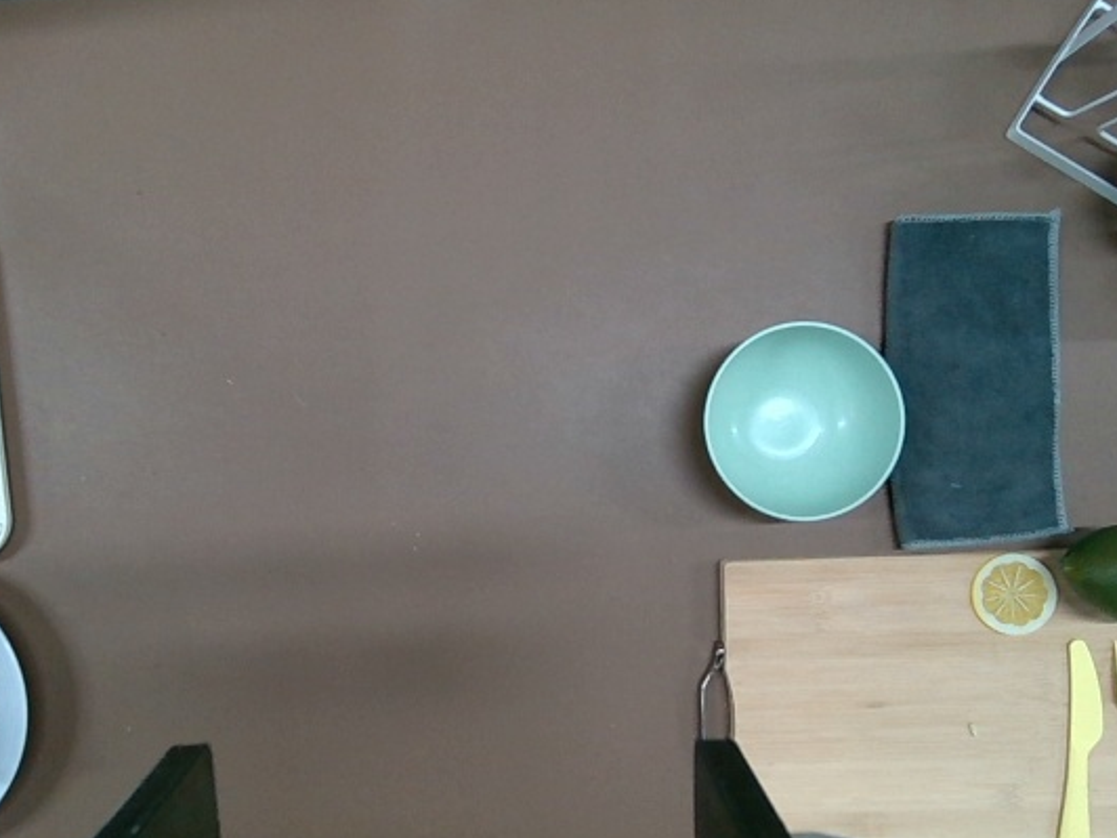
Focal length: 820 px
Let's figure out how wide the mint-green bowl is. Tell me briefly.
13.1 cm or so.
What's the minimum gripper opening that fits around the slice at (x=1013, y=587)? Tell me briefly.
Just about 5.8 cm.
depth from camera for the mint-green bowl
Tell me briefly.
Estimated at 58.1 cm.
